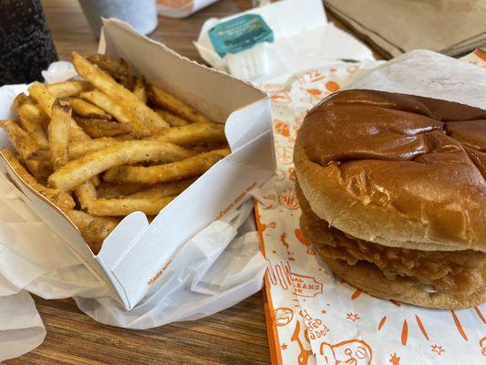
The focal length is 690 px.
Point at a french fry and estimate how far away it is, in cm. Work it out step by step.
Pixel: (114, 159)
Edges: (48, 179), (189, 150)
Size in the image = sqrt((189 - 48)**2 + (179 - 150)**2) = 144 px
Physical size ~ 8.1 cm
Depth = focal length * physical size / size in the image = 690 * 8.1 / 144 = 38.8 cm
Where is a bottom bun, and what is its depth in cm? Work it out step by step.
Pixel: (398, 286)
Edges: (322, 258), (479, 304)
Size in the image = sqrt((479 - 322)**2 + (304 - 258)**2) = 164 px
Physical size ~ 8.5 cm
Depth = focal length * physical size / size in the image = 690 * 8.5 / 164 = 35.8 cm
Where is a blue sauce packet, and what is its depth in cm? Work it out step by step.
Pixel: (240, 34)
Edges: (211, 41), (269, 26)
Size in the image = sqrt((269 - 211)**2 + (41 - 26)**2) = 60 px
Physical size ~ 5.0 cm
Depth = focal length * physical size / size in the image = 690 * 5.0 / 60 = 57.5 cm
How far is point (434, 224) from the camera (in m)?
0.322
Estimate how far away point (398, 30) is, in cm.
55.6
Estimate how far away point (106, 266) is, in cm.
34.2
